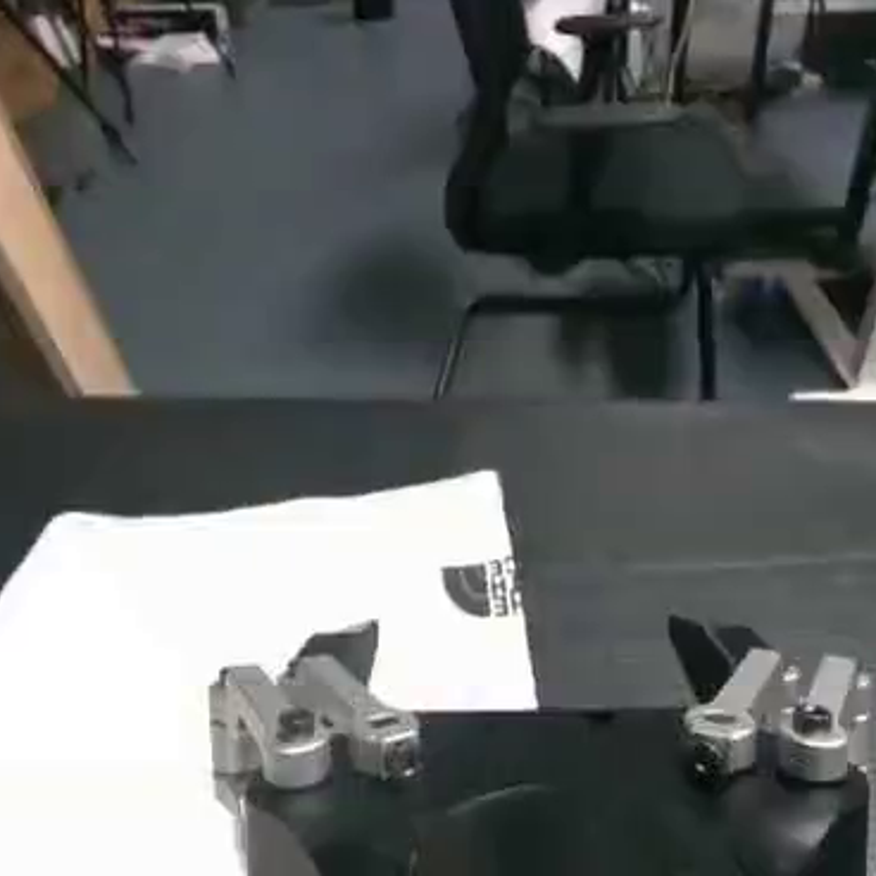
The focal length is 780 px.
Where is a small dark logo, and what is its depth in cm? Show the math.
Position in the image: (477, 584)
Edges: (450, 595), (516, 585)
Span in pixels = √((516 − 450)² + (595 − 585)²) = 67 px
Physical span ≈ 2.4 cm
Depth = focal length × physical span / span in pixels = 780 × 2.4 / 67 = 27.9 cm
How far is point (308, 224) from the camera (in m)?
2.463
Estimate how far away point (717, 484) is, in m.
0.312
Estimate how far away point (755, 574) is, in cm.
27.7
